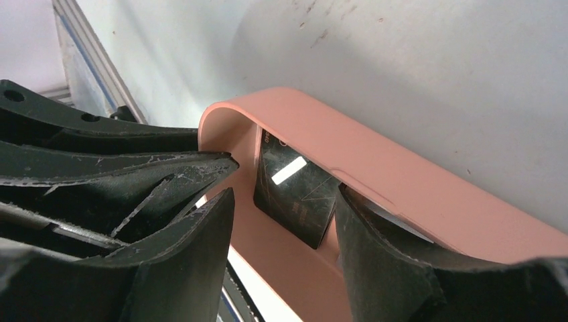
Need the camera-distance difference: the surface at <388, 133> minus the surface at <365, 189>. 30 millimetres
camera-to-surface at <383, 35> minus camera-to-surface at <504, 85>? 20 millimetres
Distance between the surface at <428, 138> and the surface at <383, 35> please 44 millimetres
